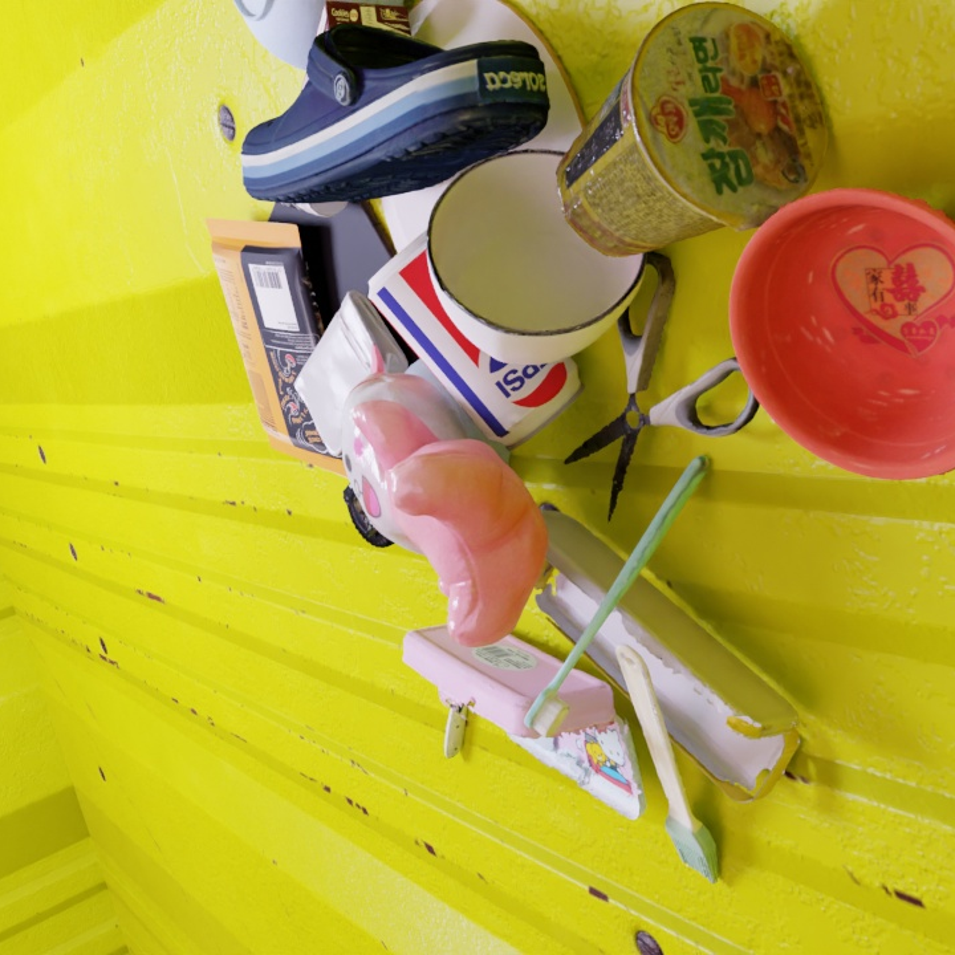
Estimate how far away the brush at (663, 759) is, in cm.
73.9
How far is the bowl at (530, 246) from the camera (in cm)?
66.0
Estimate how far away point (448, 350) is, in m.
0.699
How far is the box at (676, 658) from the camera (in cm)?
72.6
